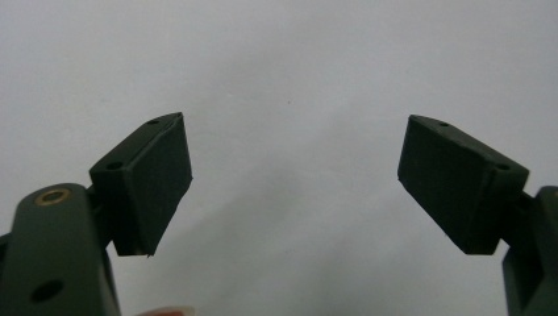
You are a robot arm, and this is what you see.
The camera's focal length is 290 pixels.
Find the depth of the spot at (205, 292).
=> The camera is 132 mm from the spot at (205, 292).
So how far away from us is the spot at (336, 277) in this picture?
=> About 132 mm from the camera.
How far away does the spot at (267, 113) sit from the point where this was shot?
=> I'd say 160 mm.
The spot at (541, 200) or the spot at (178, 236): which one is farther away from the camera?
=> I'd go with the spot at (178, 236).
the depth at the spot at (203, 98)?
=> That's 164 mm.
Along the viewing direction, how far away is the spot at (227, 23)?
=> Approximately 181 mm.
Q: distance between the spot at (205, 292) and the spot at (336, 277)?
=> That's roughly 61 mm.
